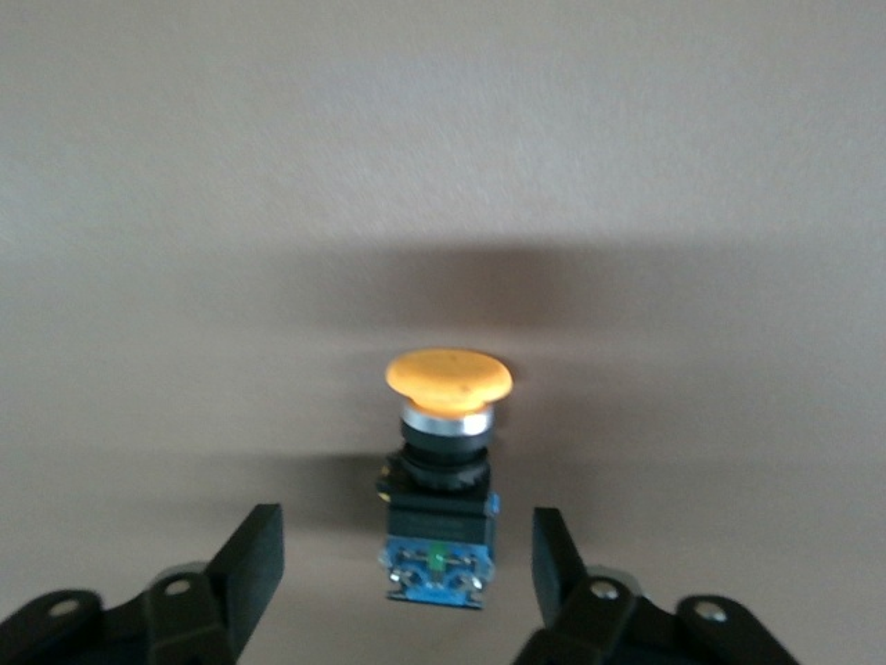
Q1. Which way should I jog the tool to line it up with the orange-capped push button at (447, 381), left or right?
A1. I'm going with right.

